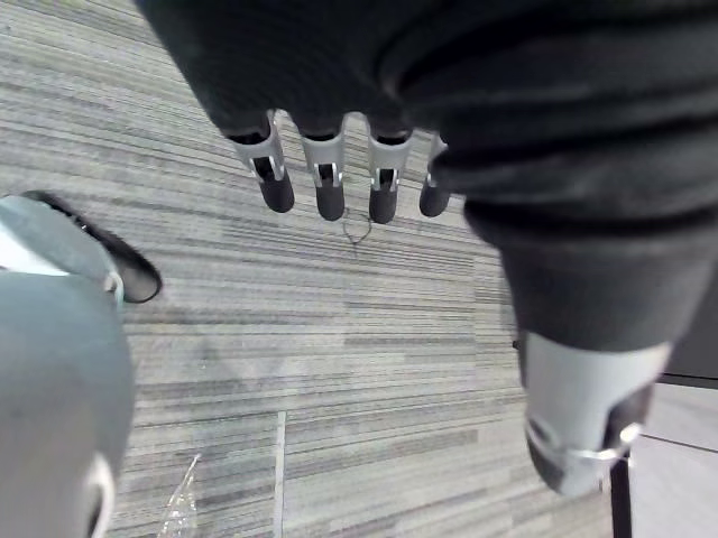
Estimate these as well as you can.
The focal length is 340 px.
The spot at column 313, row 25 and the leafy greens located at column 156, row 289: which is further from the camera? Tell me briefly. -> This photo doesn't show any leafy greens.
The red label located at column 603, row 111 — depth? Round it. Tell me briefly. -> I can't tell, because I don't see any red label.
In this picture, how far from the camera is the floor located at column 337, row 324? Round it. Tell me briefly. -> That's 57 centimeters.
